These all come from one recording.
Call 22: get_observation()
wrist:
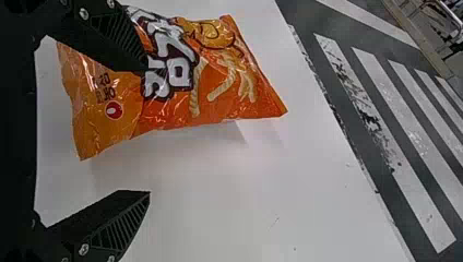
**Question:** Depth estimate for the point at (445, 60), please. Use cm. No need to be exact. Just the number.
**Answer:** 488

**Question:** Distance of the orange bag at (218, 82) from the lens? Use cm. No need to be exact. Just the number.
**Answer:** 24

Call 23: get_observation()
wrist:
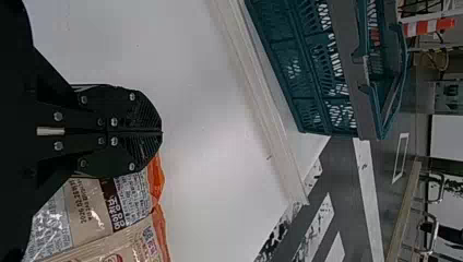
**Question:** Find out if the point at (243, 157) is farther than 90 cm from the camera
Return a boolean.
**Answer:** false

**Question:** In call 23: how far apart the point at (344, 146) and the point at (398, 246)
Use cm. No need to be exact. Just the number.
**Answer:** 424

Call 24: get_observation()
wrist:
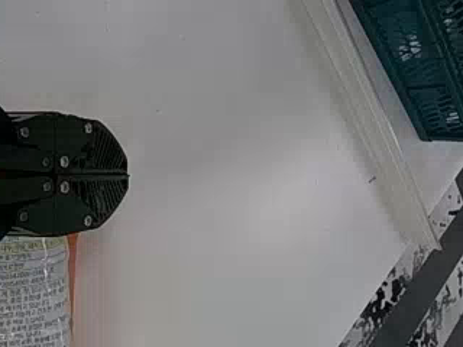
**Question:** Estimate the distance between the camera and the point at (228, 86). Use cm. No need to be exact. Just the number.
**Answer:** 29

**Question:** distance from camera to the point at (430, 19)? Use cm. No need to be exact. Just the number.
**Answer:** 32

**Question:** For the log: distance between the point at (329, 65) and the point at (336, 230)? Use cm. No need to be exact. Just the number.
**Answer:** 19

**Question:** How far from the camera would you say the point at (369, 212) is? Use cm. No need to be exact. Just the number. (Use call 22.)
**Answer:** 36

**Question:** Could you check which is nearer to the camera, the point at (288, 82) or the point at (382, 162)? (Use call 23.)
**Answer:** point at (288, 82)

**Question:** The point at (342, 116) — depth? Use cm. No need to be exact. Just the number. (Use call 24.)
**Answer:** 37

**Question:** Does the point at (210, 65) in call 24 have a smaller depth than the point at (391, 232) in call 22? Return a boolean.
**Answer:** true

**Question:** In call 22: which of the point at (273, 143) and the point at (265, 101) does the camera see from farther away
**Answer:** point at (273, 143)

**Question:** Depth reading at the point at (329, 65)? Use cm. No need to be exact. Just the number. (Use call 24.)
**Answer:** 35

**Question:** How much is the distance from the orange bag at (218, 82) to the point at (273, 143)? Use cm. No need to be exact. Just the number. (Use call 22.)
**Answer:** 13

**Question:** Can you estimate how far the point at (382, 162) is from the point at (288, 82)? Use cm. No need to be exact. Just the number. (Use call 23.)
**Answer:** 458

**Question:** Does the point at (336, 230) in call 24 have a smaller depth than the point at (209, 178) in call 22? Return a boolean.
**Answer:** false

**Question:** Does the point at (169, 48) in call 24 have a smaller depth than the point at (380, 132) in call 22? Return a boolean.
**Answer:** true

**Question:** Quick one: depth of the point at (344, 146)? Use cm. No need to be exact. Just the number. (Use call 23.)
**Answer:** 278

